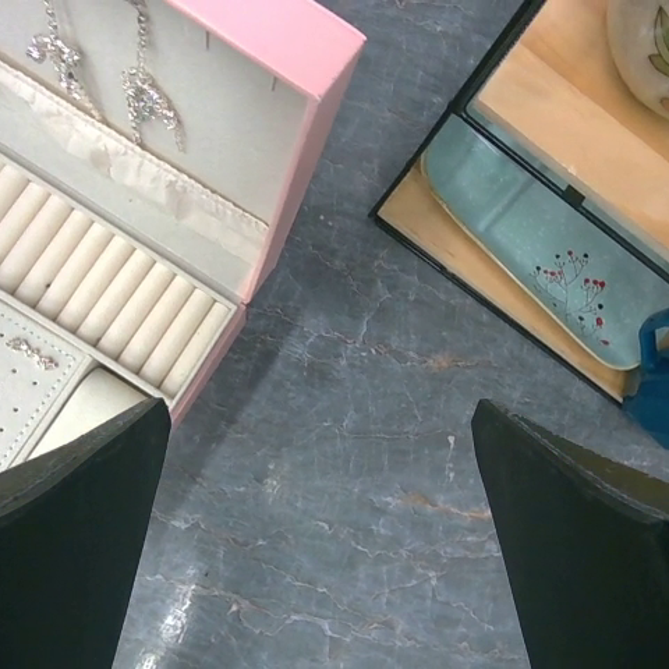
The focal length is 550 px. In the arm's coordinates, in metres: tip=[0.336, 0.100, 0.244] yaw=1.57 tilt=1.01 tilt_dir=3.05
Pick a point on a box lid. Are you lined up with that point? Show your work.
Box lid: pixel (283, 59)
Going straight down, the gripper lands at: (272, 410)
Error right in the image ≈ -0.012 m (measured in the arm's xy plane; from this camera angle, the point appears right of the landing spot)
Error up in the image ≈ 0.091 m
Image right, in the arm's axes = (cos(yaw), sin(yaw)) = (cos(1.57), sin(1.57)) = (0.001, 1.000)
Image up, in the arm's axes = (-sin(yaw), cos(yaw)) = (-1.000, 0.001)
Move = error right × image right + error up × image up = -0.012 × (0.001, 1.000) + 0.091 × (-1.000, 0.001) = (-0.091, -0.012) m
New position = tip + move = (0.336, 0.100) + (-0.091, -0.012) = (0.245, 0.088) m
Distance to move = √((-0.091)² + (-0.012)²) = 0.092 m
Lined up (within 0.02 m)? 0.092 ≥ 0.02, so no
